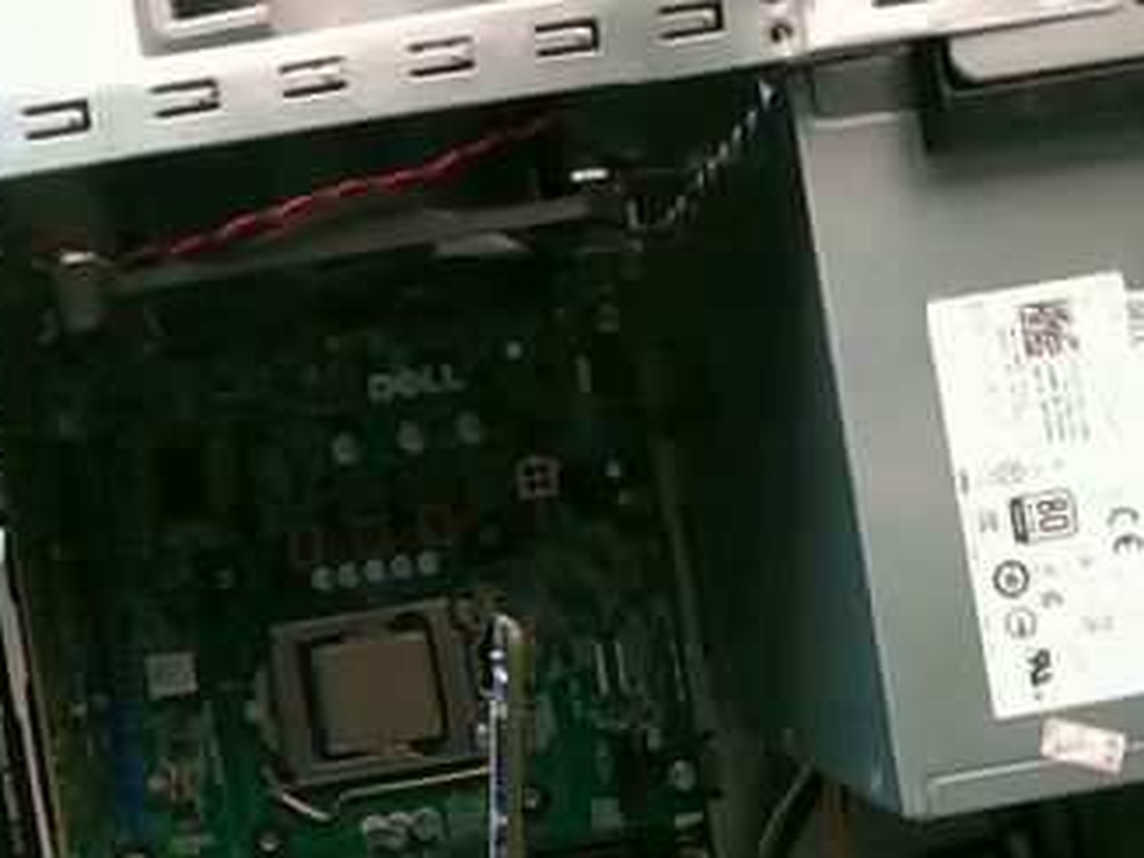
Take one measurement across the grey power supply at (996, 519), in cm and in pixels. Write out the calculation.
True size ≈ 11.9 cm
Opposite edges: (960, 155), (1025, 799)
Apparent size = √((1025 − 960)² + (799 − 155)²) = 647 px
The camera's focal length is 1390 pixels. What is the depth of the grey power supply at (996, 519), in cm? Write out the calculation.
Distance = focal length × true size ÷ apparent size = 1390 × 11.9 ÷ 647 = 25.6 cm
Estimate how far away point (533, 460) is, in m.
0.39
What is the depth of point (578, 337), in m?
0.39
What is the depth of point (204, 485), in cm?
39.1
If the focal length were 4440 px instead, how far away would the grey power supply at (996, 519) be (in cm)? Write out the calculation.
Distance = focal length × true size ÷ apparent size = 4440 × 11.9 ÷ 647 = 81.7 cm
